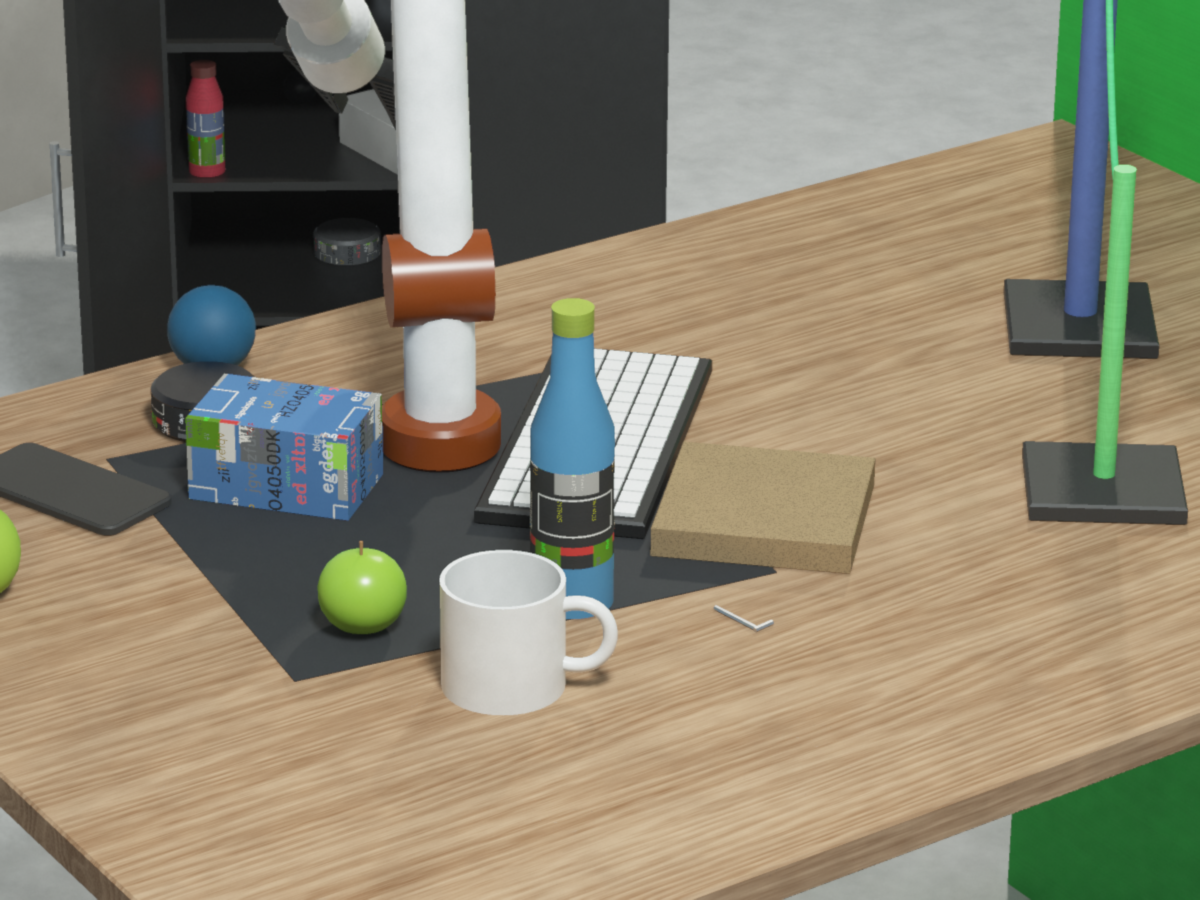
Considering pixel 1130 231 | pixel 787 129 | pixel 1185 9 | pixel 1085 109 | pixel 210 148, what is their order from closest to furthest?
1. pixel 1130 231
2. pixel 1085 109
3. pixel 1185 9
4. pixel 210 148
5. pixel 787 129

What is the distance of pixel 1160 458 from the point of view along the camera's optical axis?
307.9cm

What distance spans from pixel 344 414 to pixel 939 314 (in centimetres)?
59.4

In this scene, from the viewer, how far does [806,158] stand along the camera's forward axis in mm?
5940

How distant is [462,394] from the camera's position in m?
3.076

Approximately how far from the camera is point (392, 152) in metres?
4.889

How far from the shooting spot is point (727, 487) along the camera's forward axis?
300.7 cm

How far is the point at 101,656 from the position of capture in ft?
9.247

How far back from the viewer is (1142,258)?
3466mm

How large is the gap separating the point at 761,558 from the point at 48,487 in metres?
0.546

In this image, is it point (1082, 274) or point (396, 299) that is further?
point (1082, 274)

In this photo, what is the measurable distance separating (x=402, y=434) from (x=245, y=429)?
137mm

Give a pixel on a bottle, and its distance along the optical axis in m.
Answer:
[574, 462], 2.815 m

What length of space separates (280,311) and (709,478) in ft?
6.597

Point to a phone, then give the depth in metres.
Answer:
[76,490], 3.031 metres

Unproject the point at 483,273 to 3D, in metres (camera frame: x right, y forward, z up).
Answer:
(-0.088, 3.025, 0.133)

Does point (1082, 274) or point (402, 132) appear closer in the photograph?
point (402, 132)

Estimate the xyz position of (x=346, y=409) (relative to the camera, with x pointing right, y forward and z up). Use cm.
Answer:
(-19.1, 302.0, 3.0)

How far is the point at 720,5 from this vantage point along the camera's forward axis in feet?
21.450
